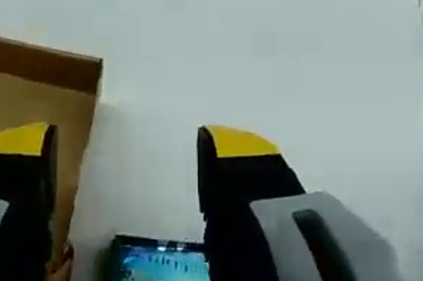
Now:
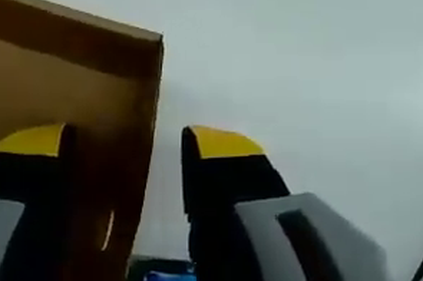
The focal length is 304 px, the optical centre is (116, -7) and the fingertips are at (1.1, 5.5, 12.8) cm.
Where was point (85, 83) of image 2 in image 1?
[68, 97]
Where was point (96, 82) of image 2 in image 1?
[75, 98]
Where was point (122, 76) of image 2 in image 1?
[88, 93]
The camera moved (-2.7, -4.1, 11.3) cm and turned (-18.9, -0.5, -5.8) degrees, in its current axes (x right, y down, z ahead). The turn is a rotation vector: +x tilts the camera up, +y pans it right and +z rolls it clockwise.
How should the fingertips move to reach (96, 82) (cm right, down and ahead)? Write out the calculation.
In image 1: (75, 98)
Lens distortion: small
With the camera's turn undone = (75, 98) rotated by (18.9, 0.5, 5.8) degrees = (75, -10)
Shift in y = -10 - 82 = -92 px
Pixels from centre = -10 - (-7) = -3 px
Depth = (focal length · move down - pixels from centre · move ahead) / shift = (304 · (-4.1) - (-3) · 11.3) / (-92) = (-1246.4 - (-33.9)) / (-92) = -1212.5 / (-92) = 13.2 cm
Right of the camera = (x - centre x) · depth / focal length = (96 - 116) · 13.2 / 304 = -0.9 cm
Down from the camera = (y - centre y) · depth / focal length = (82 - (-7)) · 13.2 / 304 = 3.9 cm
Offset = (right, down, depth) - fingertips = (-0.9, 3.9, 13.2) - (1.1, 5.5, 12.8) = (-2.0, -1.6, 0.4) cm
Would the fingertips close on that exact spot? maybe
